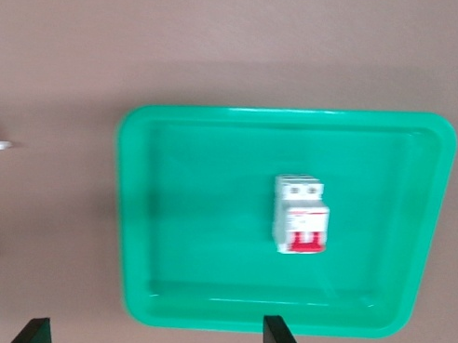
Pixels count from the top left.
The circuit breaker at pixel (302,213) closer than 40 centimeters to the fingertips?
yes
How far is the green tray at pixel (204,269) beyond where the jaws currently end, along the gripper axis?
27.1 centimeters
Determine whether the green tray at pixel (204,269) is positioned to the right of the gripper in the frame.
yes
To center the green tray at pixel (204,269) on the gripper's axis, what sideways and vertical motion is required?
4.2 centimeters to the right; 6.6 centimeters down
